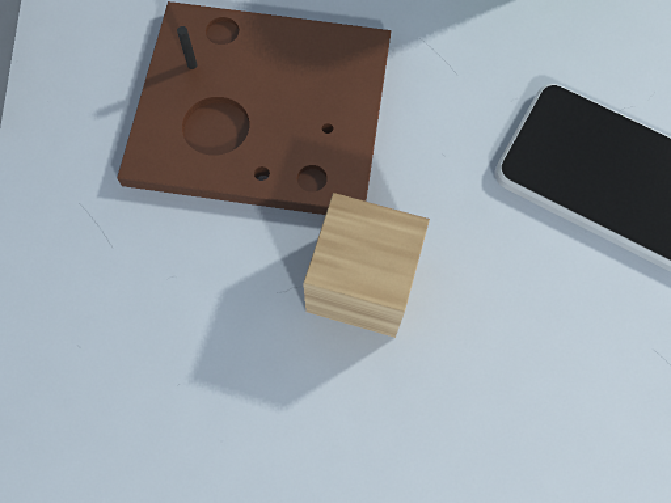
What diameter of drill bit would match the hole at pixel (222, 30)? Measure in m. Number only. 0.019
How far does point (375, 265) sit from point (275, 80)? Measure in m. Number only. 0.134
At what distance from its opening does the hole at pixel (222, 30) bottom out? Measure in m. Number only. 0.004
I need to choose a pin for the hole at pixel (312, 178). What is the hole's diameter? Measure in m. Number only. 0.016
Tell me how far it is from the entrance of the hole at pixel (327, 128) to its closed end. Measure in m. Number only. 0.007
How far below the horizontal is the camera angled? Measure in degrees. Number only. 69
